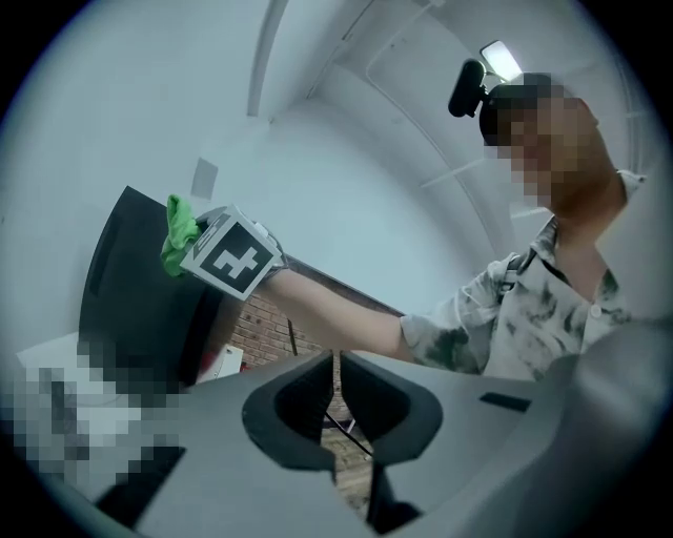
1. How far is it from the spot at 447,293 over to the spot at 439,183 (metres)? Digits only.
1.59
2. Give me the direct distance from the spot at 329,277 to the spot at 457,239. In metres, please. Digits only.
2.52
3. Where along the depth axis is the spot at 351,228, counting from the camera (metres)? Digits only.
1.32
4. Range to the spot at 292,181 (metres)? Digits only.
1.09
